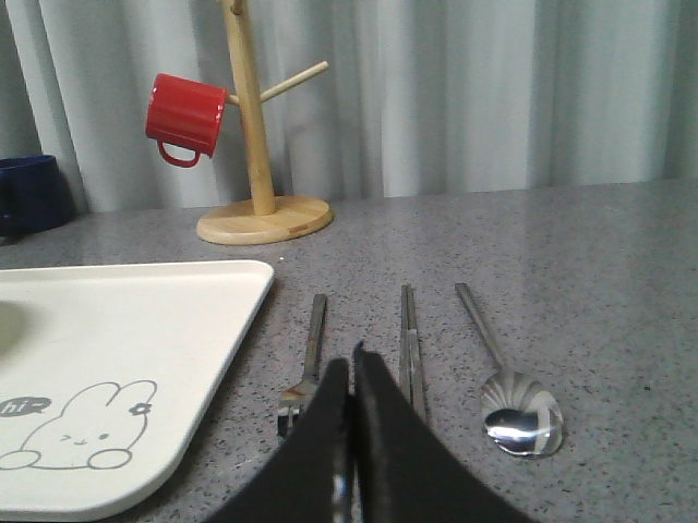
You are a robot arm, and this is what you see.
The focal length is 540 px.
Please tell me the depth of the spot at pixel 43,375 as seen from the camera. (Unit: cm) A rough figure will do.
about 33 cm
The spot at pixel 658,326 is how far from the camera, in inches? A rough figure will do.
about 13 in
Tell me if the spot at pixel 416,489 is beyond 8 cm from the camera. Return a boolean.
false
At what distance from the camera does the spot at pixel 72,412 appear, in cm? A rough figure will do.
about 29 cm
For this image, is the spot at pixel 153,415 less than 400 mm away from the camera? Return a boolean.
true
